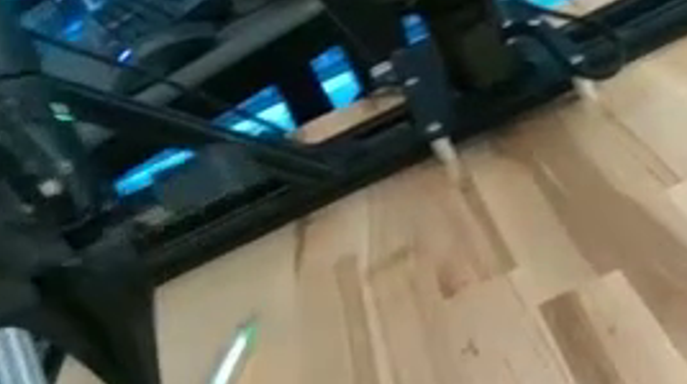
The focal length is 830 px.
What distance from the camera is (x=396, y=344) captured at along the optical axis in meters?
0.430

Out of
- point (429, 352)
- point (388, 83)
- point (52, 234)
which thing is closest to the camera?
point (52, 234)

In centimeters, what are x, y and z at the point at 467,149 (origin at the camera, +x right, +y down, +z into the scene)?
(8.8, -2.9, 58.3)

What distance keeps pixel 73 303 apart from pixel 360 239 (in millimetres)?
222

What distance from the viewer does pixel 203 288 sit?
0.596 metres

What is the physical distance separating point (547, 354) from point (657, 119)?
20.5 cm

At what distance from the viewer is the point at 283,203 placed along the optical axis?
0.620m

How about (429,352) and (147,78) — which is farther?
(147,78)

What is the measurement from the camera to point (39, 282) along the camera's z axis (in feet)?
1.169

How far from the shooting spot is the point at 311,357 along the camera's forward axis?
17.90 inches

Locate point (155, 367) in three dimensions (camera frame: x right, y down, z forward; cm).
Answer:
(-8.8, 8.3, 39.4)

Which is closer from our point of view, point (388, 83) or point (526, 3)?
point (526, 3)

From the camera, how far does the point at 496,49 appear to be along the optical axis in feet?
1.943

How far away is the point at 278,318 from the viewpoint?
50.7cm

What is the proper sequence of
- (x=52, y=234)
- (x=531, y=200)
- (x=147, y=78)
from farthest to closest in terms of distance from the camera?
1. (x=147, y=78)
2. (x=531, y=200)
3. (x=52, y=234)

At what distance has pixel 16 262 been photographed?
343 mm

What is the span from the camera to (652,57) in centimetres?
57.5

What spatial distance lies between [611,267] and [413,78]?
0.313 m

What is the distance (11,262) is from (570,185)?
0.302m

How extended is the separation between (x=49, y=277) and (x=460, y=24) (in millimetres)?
340

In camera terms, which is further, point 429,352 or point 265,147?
point 265,147

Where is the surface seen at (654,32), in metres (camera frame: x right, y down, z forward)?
(0.221, -0.113, 0.584)
